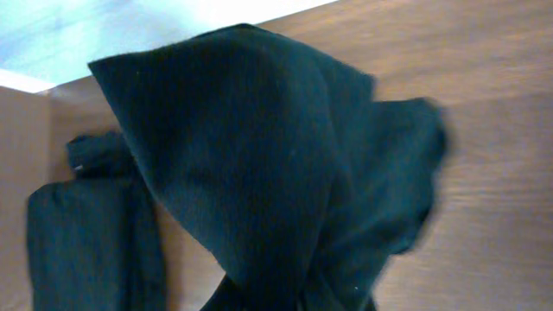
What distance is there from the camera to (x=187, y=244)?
0.418 m

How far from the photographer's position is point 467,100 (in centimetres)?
28.2

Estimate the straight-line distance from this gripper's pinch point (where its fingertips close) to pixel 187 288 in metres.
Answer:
0.382

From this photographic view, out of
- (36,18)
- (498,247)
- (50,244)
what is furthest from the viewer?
(50,244)

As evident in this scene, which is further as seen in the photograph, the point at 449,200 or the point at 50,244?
the point at 50,244

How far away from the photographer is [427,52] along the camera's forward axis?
0.300m

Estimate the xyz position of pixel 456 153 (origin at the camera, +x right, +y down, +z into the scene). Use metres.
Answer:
(0.182, -0.003, 0.283)

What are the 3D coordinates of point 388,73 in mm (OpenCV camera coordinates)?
(126, -93, 316)

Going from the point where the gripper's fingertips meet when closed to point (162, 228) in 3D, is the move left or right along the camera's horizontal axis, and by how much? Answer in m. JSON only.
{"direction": "left", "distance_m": 0.180}

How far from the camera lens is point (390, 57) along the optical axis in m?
0.316

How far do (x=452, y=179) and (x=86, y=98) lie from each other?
631mm

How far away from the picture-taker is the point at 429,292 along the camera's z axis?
0.283 metres

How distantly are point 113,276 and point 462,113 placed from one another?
1.560ft

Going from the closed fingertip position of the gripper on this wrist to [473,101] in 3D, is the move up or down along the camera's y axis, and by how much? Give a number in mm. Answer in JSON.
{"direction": "up", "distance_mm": 89}

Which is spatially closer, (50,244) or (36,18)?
(36,18)

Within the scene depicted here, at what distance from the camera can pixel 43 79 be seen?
0.565 m

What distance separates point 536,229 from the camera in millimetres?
252

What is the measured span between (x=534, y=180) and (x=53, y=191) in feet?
2.023

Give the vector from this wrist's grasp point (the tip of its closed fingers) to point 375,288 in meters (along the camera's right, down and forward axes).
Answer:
(0.109, 0.112, 0.210)

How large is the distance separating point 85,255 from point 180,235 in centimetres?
13.4

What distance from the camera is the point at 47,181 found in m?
0.592

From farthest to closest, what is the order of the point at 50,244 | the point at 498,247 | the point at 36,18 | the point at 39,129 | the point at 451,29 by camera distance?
the point at 39,129
the point at 50,244
the point at 36,18
the point at 451,29
the point at 498,247

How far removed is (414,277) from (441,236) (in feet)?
0.171

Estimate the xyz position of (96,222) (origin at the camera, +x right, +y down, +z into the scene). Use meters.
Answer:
(-0.257, 0.094, 0.395)

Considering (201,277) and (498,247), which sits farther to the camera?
(201,277)

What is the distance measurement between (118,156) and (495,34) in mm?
517

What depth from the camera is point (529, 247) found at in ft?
0.830
